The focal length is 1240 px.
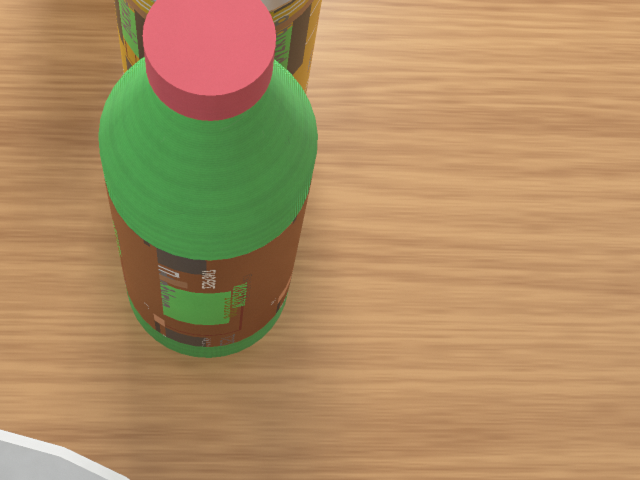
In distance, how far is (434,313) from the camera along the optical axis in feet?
1.468

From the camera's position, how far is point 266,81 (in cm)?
28.5

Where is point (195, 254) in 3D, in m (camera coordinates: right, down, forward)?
(-0.033, 0.004, 0.332)

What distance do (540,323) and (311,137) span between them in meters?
0.158

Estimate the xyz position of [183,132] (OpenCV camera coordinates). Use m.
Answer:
(-0.033, -0.026, 0.295)

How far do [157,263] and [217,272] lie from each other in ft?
0.057

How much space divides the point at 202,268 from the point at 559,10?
0.223m

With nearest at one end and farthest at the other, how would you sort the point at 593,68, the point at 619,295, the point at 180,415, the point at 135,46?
the point at 135,46
the point at 180,415
the point at 619,295
the point at 593,68

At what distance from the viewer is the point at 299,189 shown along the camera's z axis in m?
0.325

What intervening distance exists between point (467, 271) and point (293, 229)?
0.396 feet

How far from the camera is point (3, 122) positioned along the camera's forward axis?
0.458m

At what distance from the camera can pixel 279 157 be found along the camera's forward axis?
0.312 metres

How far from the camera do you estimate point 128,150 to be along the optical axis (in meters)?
0.311

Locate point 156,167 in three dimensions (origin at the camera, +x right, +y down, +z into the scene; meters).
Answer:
(-0.041, -0.018, 0.307)

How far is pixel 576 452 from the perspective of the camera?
434 mm

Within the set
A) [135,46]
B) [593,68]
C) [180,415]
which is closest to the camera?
[135,46]

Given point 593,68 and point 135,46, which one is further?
point 593,68

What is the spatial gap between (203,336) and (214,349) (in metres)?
0.018

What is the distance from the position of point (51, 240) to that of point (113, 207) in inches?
4.32

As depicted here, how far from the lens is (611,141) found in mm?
478

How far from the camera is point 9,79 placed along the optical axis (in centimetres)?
46.4

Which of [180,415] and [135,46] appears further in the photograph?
[180,415]

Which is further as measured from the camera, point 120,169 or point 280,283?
point 280,283
